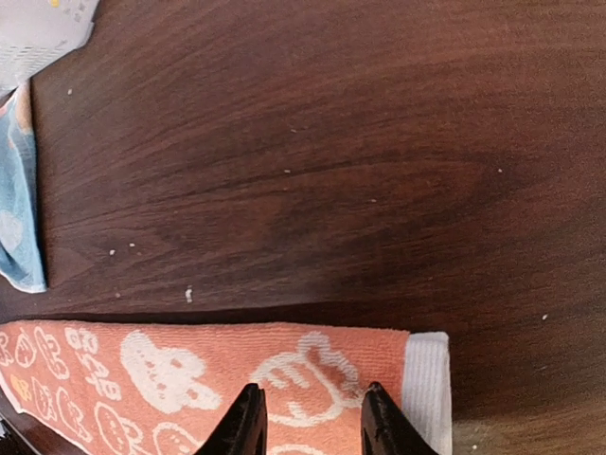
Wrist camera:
offset from gripper axis to the orange towel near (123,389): Left: 116 millimeters, down: 69 millimeters
TCP to the orange towel along tool axis: 42 millimeters
